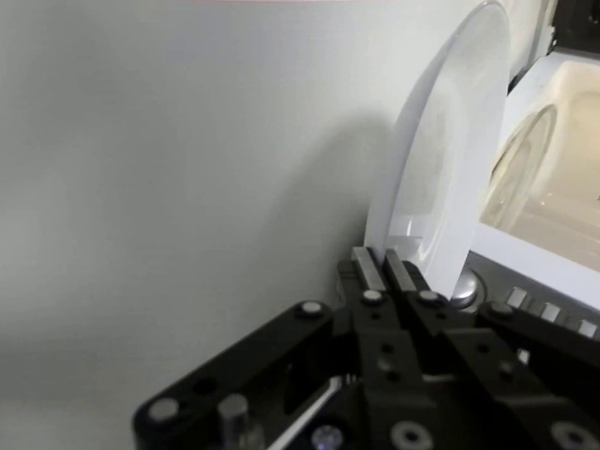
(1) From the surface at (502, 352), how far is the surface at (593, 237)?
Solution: roughly 68 centimeters
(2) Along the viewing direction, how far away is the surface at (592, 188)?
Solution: roughly 62 centimeters
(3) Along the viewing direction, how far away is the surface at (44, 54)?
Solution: roughly 12 centimeters
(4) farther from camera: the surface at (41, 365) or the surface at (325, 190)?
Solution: the surface at (325, 190)
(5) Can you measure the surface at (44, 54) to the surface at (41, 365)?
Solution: roughly 11 centimeters
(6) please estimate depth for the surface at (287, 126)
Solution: roughly 22 centimeters
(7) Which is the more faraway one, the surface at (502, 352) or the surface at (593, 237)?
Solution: the surface at (593, 237)
